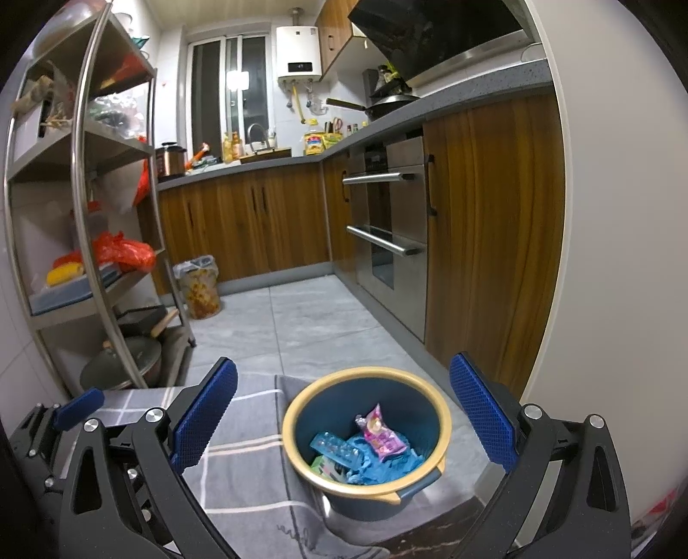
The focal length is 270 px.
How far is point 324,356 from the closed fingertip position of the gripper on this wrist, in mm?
875

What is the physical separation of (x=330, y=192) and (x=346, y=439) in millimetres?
1313

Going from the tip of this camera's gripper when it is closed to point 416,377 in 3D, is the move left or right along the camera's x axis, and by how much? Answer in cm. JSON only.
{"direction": "right", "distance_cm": 12.7}

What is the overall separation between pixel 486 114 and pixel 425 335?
615 mm

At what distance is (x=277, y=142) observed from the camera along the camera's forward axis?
74.14 inches

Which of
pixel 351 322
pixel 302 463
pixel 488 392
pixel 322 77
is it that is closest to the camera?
pixel 488 392

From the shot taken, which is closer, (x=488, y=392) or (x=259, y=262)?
(x=488, y=392)

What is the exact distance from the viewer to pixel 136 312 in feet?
2.96

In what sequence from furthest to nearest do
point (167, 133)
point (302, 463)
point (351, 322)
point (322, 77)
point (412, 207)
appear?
point (322, 77), point (167, 133), point (351, 322), point (412, 207), point (302, 463)

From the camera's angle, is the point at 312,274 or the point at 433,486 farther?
the point at 312,274

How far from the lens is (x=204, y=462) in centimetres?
31.4

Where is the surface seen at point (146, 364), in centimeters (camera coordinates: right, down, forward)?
(-55.7, 22.5, 56.4)

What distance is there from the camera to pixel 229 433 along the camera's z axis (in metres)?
0.38

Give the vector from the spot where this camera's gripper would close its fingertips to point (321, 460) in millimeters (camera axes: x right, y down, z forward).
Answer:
(-41, 257, 241)

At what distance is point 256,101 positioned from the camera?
1820 mm

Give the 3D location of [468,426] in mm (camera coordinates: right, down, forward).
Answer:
(330, 383, 585)

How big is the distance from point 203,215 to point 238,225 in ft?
0.76

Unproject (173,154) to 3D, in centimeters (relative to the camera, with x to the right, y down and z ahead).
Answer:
(-115.7, -87.3, 134.1)

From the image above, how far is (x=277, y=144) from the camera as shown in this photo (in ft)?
6.20

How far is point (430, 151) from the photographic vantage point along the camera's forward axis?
0.56 meters

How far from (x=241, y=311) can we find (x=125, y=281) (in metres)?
0.87

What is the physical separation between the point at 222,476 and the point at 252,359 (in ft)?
2.30

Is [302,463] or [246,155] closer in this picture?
[302,463]

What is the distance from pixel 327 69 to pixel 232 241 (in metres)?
1.49

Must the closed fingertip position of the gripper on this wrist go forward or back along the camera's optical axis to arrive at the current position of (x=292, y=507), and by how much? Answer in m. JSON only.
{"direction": "forward", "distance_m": 0.122}

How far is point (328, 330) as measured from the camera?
1141 millimetres

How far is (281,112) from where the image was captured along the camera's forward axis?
1.81 meters
